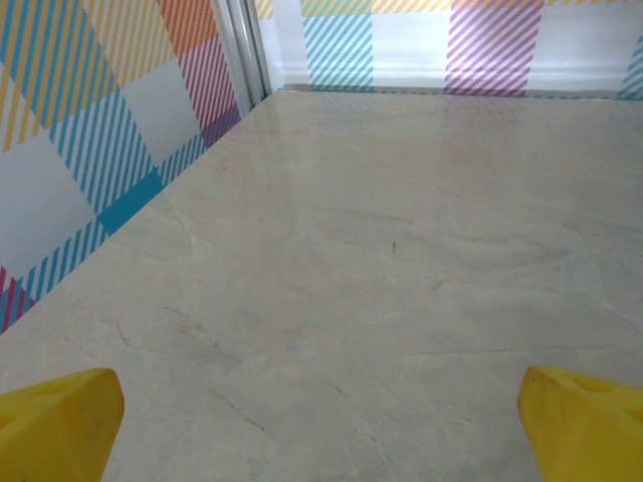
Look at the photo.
Query: What's the distance to the surface at (x=476, y=213) from the camera position? A rough figure will do. Tell me briefly.
Result: It's roughly 28 cm from the lens.
Query: So how far away from us is the surface at (x=102, y=199) in this picture? A rough figure will do. Tell me briefly.
Result: Around 38 cm.
Query: Which of the surface at (x=585, y=146) and the surface at (x=376, y=101) is at the front, depth-wise? Tell me briefly.
Result: The surface at (x=585, y=146) is the nearer one.
Query: Ranking the surface at (x=519, y=430) and the surface at (x=614, y=434) by distance from the camera, which comes out farther? Tell me briefly.
Result: Looks like the surface at (x=519, y=430).
Query: Give me the range from the camera to the surface at (x=422, y=407). A rough figure will do. Tell me briefly.
Result: Roughly 19 cm.
